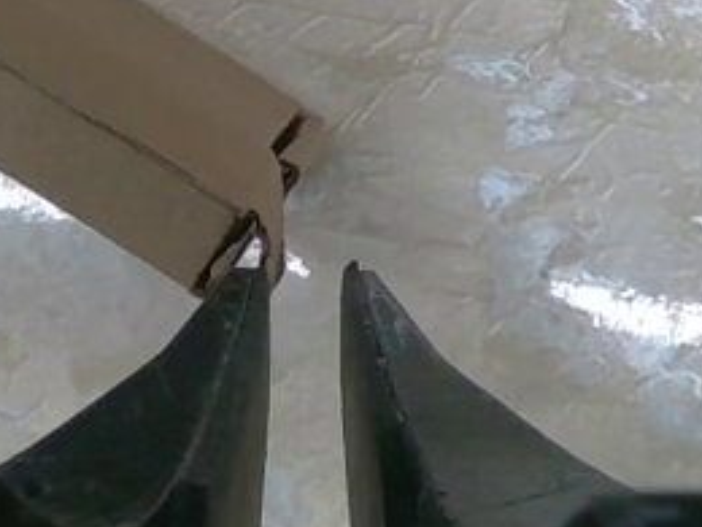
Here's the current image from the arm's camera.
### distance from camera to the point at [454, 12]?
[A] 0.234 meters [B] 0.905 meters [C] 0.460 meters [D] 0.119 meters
[A] 0.234 meters

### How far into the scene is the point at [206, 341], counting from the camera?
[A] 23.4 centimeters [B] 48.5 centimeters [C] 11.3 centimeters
[C] 11.3 centimeters

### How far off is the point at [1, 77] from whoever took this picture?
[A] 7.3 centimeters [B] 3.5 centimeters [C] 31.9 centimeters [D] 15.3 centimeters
[D] 15.3 centimeters

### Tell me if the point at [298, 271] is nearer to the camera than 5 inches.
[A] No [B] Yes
[A] No

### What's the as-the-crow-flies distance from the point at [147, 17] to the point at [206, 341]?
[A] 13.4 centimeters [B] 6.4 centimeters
[A] 13.4 centimeters

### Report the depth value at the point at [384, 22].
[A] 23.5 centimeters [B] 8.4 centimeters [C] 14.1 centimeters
[A] 23.5 centimeters

